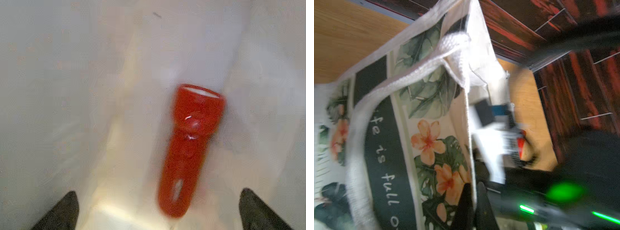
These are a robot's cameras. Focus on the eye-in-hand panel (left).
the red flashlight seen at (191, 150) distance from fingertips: 85 mm
